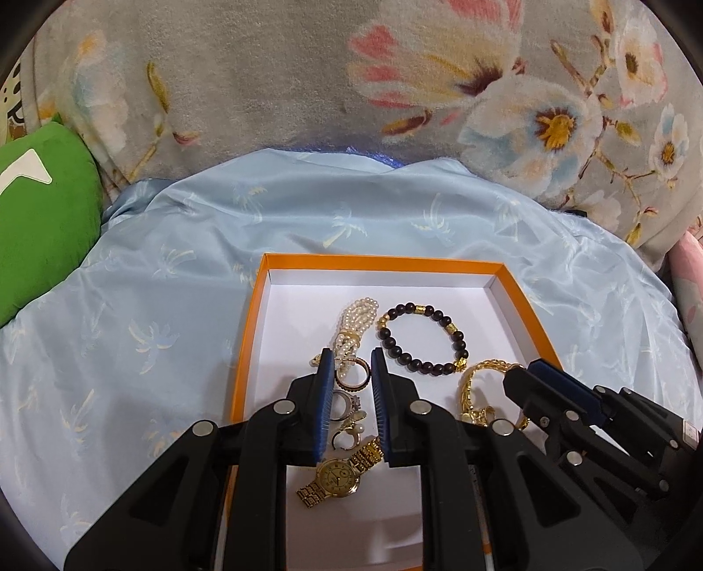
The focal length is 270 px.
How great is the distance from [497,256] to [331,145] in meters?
0.22

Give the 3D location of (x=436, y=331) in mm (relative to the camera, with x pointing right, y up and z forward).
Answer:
(63, -35, 194)

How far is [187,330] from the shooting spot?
16.9cm

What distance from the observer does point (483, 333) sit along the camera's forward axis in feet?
0.65

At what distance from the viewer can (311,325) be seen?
189 millimetres

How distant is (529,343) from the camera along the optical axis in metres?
0.18

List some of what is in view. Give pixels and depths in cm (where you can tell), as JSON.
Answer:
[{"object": "floral blanket", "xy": [264, 66], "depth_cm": 19.5}, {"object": "dark-rimmed gold hoop", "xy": [352, 374]}, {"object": "small pearl ring", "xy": [352, 432]}, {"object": "silver ring", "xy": [347, 402]}, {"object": "gold watch", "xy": [338, 477], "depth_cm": 11.1}, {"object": "pale blue palm-print sheet", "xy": [154, 286], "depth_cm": 18.7}]

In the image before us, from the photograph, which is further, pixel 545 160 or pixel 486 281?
pixel 545 160

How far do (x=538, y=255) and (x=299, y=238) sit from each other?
0.24 m

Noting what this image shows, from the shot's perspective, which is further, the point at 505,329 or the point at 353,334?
the point at 505,329

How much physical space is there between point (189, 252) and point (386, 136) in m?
0.24

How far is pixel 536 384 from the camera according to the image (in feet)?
0.34

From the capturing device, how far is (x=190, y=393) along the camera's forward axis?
13.8cm

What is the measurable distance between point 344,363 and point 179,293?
144mm

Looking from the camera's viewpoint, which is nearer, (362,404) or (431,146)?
(362,404)

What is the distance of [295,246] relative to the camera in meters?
0.23

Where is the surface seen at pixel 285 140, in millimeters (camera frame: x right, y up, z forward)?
(-75, 166, 272)

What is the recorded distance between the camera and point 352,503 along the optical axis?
4.23 inches
